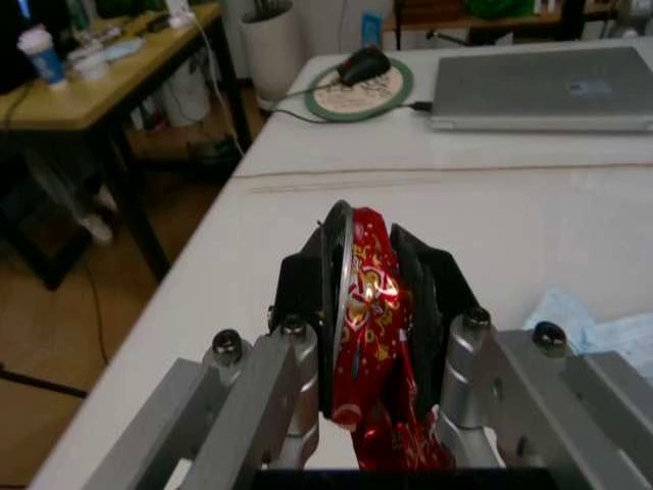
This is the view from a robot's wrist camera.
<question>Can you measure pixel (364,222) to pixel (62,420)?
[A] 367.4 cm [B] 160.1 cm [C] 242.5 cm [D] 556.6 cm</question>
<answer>B</answer>
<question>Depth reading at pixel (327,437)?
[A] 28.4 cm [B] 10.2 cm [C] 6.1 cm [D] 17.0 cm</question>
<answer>A</answer>
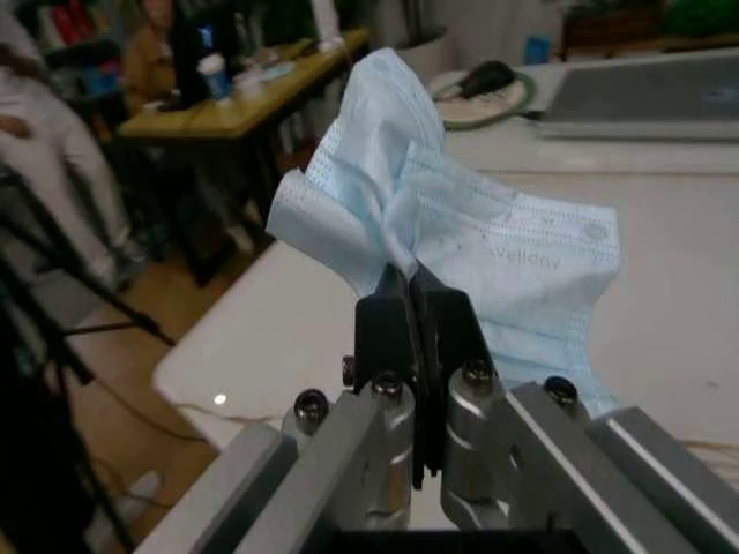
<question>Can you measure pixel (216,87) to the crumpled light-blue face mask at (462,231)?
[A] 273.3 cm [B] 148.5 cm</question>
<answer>B</answer>
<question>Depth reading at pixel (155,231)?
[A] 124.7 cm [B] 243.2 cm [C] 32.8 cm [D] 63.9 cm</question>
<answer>B</answer>
